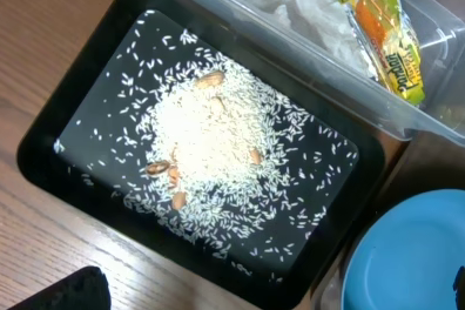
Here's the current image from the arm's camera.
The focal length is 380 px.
Prompt: To centre the tray at 82,149 in the photo, should the camera be panned left or right?
Response: left

Prompt: For a grab at the centre of this view, which way should the robot correct to get the tray at 82,149, right or left?
Response: left

